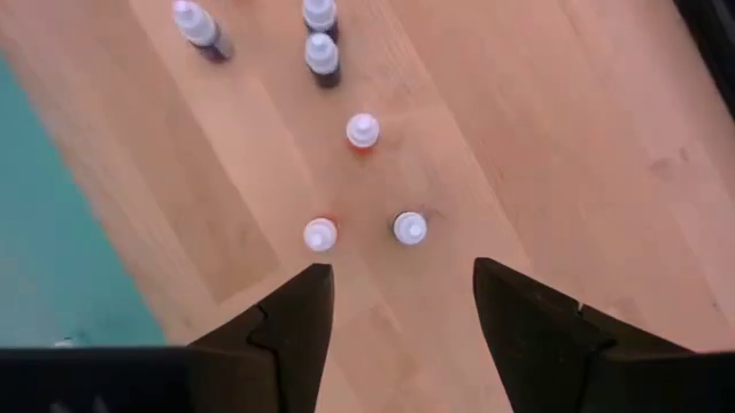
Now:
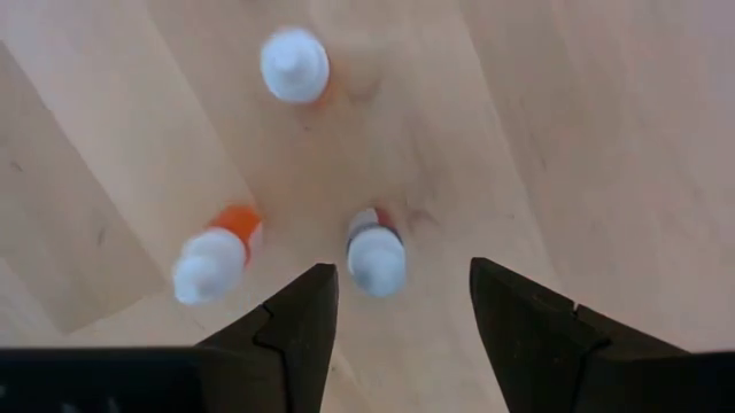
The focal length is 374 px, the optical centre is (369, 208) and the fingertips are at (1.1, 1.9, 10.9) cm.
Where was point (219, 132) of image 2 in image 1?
[314, 171]
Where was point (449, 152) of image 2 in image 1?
[447, 175]
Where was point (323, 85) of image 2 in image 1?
[377, 138]
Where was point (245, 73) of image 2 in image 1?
[328, 139]
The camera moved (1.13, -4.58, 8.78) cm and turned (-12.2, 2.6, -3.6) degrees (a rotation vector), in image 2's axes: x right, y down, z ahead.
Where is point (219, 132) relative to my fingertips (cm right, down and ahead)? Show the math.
Match in image 1: (314, 171)
Lens distortion: small
Corrected for the turn = (314, 171) rotated by (12.2, -2.6, 3.6) degrees = (299, 83)
Shift in x = 299 - 219 = 80 px
Pixels from centre = 299 - 369 = -70 px
Depth = (focal length * move right - pixels from centre * move ahead) / shift = (374 * 1.13 - (-70) * 8.78) / 80 = (422.62 - (-614.6)) / 80 = 1037.22 / 80 = 13.0 cm
Right of the camera = (x - centre x) * depth / focal length = (219 - 369) * 13.0 / 374 = -5.2 cm
Down from the camera = (y - centre y) * depth / focal length = (132 - 208) * 13.0 / 374 = -2.6 cm
From the fingertips = (right, down, depth) - fingertips = (-5.2, -2.6, 13.0) - (1.1, 1.9, 10.9) = (-6.3, -4.5, 2.1) cm
Is that point where the fingertips would close? no
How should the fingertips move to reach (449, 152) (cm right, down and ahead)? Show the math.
Match in image 1: (447, 175)
Lens distortion: small
Corrected for the turn = (447, 175) rotated by (12.2, -2.6, 3.6) degrees = (437, 97)
Shift in y = 97 - 152 = -55 px
Pixels from centre = 97 - 208 = -111 px
Depth = (focal length * move down - pixels from centre * move ahead) / shift = (374 * (-4.58) - (-111) * 8.78) / (-55) = (-1712.92 - (-974.58)) / (-55) = -738.34 / (-55) = 13.4 cm
Right of the camera = (x - centre x) * depth / focal length = (449 - 369) * 13.4 / 374 = 2.9 cm
Down from the camera = (y - centre y) * depth / focal length = (152 - 208) * 13.4 / 374 = -2.0 cm
From the fingertips = (right, down, depth) - fingertips = (2.9, -2.0, 13.4) - (1.1, 1.9, 10.9) = (1.8, -3.9, 2.5) cm
Is that point where the fingertips would close? no
